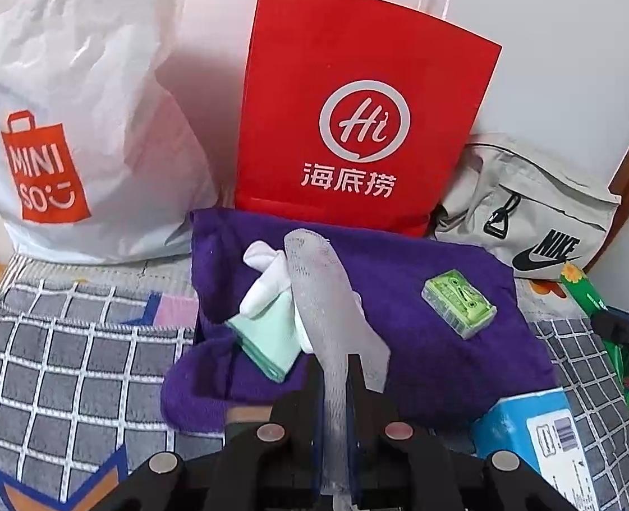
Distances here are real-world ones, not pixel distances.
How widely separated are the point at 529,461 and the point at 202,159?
1.287 feet

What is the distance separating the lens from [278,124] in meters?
0.30

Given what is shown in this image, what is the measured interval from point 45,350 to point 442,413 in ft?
1.13

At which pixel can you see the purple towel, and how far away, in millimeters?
[425,336], 328 millimeters

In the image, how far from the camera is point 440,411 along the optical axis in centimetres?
23.8

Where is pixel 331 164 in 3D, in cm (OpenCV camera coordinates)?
(1.6, -9.0, 33.3)

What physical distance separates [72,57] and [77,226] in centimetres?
14.3

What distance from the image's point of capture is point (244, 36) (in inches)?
12.84

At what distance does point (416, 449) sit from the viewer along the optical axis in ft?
0.21

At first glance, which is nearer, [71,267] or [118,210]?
[118,210]

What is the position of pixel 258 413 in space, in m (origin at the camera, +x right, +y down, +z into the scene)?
(-0.034, 0.093, 0.188)

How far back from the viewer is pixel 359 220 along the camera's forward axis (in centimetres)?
38.2

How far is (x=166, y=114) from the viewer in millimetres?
249

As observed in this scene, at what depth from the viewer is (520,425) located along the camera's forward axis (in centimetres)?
21.0

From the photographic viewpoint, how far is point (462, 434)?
0.26m

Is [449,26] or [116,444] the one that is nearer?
[116,444]

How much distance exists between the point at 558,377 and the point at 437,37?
38.6cm

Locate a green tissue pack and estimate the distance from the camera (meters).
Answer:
(458, 303), 0.334 meters

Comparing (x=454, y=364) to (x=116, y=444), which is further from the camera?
(x=454, y=364)

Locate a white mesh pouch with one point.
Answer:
[331,313]
